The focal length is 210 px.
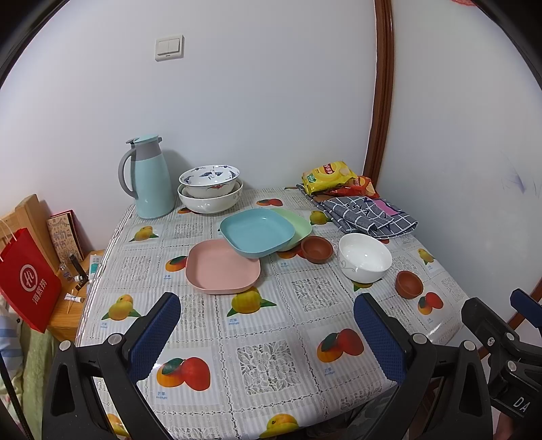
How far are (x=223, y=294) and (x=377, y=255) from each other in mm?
329

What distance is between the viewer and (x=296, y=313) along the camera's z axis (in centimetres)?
33.6

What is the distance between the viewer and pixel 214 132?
60.0 cm

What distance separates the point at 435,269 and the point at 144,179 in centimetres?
81.6

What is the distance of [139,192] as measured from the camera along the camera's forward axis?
0.496 m

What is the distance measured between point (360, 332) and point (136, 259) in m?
0.486

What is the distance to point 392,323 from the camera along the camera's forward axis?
0.076m

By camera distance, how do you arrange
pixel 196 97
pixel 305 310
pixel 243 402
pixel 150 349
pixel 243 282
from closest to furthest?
pixel 150 349 → pixel 243 402 → pixel 305 310 → pixel 243 282 → pixel 196 97

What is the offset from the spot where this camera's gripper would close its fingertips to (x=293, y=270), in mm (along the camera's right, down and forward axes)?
(52, 37, 287)

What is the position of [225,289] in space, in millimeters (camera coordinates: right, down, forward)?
(-71, 92, 341)

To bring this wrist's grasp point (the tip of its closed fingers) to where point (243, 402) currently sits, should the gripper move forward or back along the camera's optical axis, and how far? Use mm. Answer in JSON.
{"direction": "forward", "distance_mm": 79}

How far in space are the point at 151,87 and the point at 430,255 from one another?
97.1 centimetres

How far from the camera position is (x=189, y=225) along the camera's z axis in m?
0.527

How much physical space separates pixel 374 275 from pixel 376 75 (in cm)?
81.4

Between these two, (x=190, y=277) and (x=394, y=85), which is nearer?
(x=190, y=277)

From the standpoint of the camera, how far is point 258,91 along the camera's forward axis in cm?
55.7

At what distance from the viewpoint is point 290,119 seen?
641 mm

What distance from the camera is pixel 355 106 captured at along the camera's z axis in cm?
66.1

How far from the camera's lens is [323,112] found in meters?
0.653

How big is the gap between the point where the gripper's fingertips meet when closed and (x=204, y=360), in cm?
21.5

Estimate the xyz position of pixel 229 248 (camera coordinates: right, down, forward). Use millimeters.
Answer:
(-82, 29, 447)

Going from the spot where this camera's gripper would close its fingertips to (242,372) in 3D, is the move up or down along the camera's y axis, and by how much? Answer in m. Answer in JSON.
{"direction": "down", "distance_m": 0.158}

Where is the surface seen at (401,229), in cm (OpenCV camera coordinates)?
(39.3, -1.7, 52.3)

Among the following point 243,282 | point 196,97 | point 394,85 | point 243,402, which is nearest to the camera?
point 243,402

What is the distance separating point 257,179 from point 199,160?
8.74 inches

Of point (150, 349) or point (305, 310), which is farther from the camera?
point (305, 310)

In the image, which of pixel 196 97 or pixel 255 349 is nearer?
pixel 255 349
